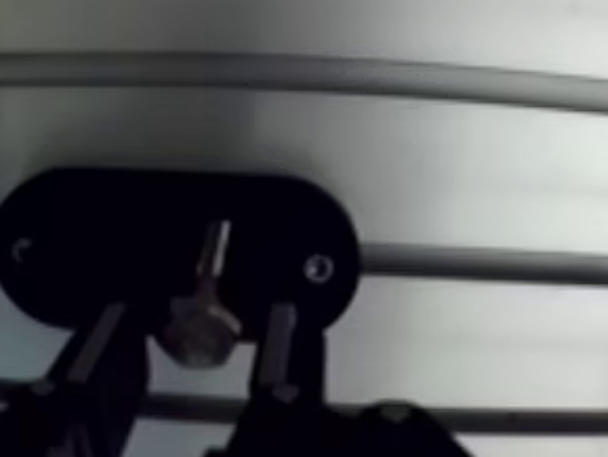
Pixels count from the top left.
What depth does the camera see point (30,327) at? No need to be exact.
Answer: 23 centimetres
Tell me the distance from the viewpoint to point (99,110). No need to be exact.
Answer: 22 centimetres
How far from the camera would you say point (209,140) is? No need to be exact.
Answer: 22 centimetres
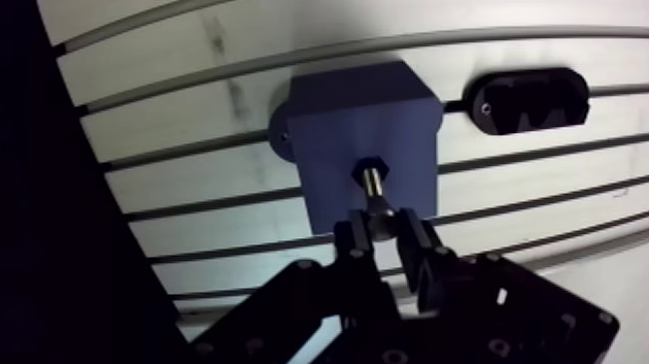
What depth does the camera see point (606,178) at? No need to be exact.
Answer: 30 centimetres
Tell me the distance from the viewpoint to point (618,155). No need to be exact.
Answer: 29 centimetres
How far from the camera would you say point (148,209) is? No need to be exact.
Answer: 31 centimetres
